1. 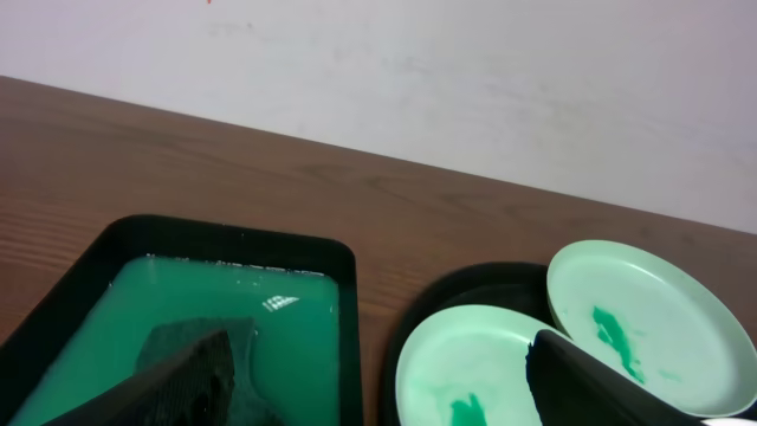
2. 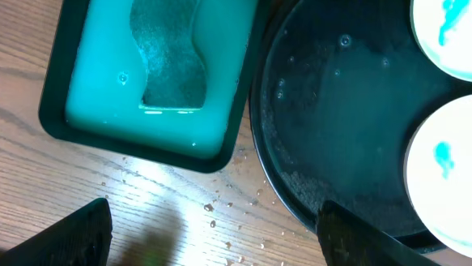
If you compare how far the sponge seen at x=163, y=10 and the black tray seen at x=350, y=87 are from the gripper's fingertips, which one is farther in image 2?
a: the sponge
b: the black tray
b: the black tray
